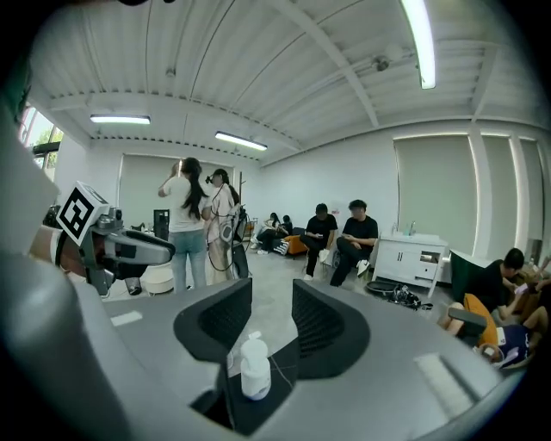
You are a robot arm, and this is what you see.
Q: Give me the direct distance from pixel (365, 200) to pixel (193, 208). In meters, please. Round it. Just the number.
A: 2.7
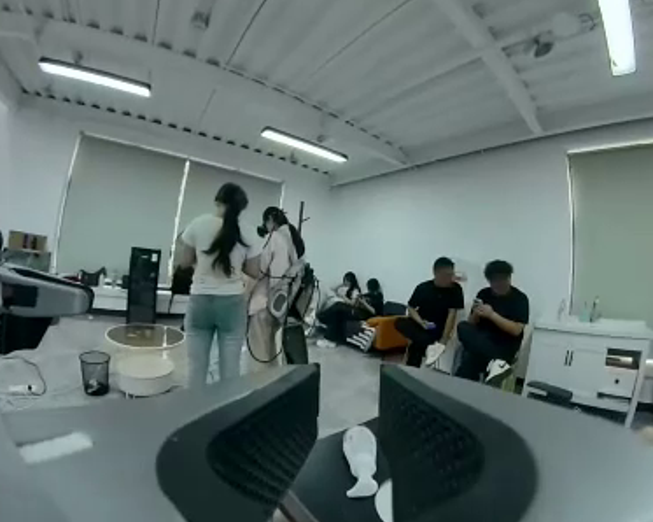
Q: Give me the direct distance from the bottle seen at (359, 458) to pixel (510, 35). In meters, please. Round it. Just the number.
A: 2.3
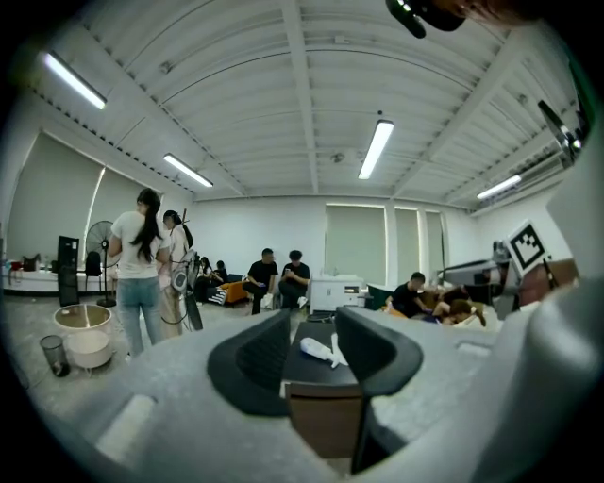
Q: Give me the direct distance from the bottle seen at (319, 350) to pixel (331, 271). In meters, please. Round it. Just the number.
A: 2.8
